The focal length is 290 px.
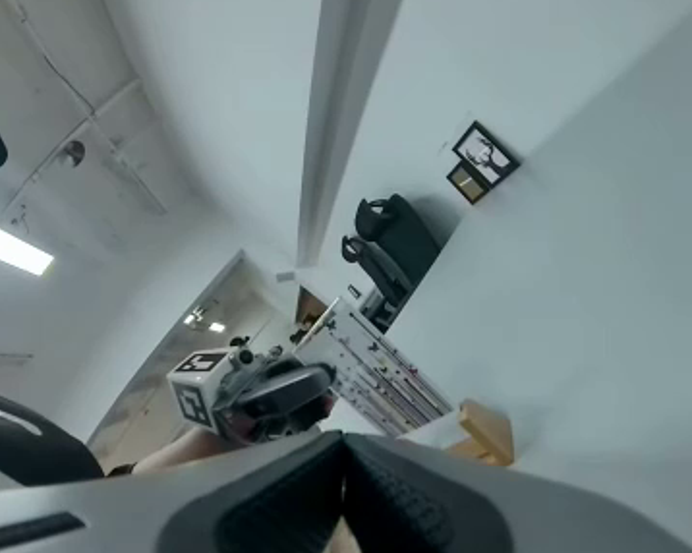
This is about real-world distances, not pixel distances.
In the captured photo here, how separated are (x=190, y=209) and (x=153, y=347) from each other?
1.51m

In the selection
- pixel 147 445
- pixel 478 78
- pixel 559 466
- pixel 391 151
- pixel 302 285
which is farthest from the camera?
pixel 147 445

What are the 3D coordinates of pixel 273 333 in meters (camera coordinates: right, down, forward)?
(-1.192, 0.927, 4.668)

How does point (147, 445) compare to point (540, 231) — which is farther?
point (147, 445)

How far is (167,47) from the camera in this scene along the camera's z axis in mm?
1131

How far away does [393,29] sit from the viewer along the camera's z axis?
70.3cm

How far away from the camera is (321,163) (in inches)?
56.77

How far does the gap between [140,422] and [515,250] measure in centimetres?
592.6

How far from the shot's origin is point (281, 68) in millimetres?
900

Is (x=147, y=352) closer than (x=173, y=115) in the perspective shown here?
No

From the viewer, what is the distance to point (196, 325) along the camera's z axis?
4.42 m

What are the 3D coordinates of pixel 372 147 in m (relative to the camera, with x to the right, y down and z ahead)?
(0.106, -0.539, 1.172)

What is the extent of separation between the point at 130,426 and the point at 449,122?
6055 mm

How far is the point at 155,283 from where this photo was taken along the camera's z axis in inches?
108.47

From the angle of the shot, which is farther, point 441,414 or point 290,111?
point 290,111

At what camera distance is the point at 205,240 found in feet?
9.76

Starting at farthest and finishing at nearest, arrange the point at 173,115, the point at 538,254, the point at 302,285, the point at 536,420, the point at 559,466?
the point at 302,285, the point at 173,115, the point at 538,254, the point at 536,420, the point at 559,466

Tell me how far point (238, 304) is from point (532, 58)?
475.2cm

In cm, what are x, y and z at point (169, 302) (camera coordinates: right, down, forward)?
(-180.7, 25.0, 274.4)

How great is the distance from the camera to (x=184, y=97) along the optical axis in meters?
1.46

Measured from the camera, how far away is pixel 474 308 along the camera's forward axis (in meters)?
0.45

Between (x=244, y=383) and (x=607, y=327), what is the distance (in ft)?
1.17

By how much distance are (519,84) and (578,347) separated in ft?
2.45
